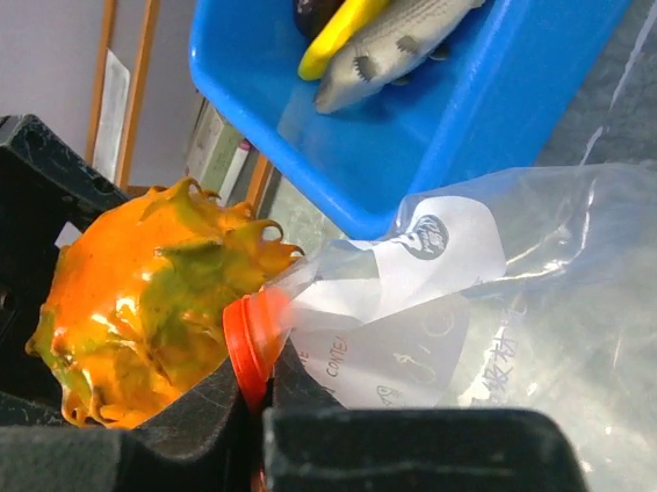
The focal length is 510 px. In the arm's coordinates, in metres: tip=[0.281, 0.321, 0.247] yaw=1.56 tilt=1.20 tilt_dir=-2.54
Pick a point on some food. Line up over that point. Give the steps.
Food: pixel (173, 254)
Where the gripper would land: (624, 308)
Error right in the picture ≈ -0.017 m
Error up in the picture ≈ 0.025 m
Picture right, in the arm's axes = (cos(yaw), sin(yaw)) = (cos(1.56), sin(1.56)) = (0.011, 1.000)
Picture up, in the arm's axes = (-sin(yaw), cos(yaw)) = (-1.000, 0.011)
Move = error right × picture right + error up × picture up = -0.017 × (0.011, 1.000) + 0.025 × (-1.000, 0.011) = (-0.025, -0.017) m
Target = tip + move = (0.281, 0.321) + (-0.025, -0.017) = (0.256, 0.304) m
Distance to move = √((-0.025)² + (-0.017)²) = 0.030 m
Lined up before the move (within 0.02 m)? 0.030 ≥ 0.02, so no
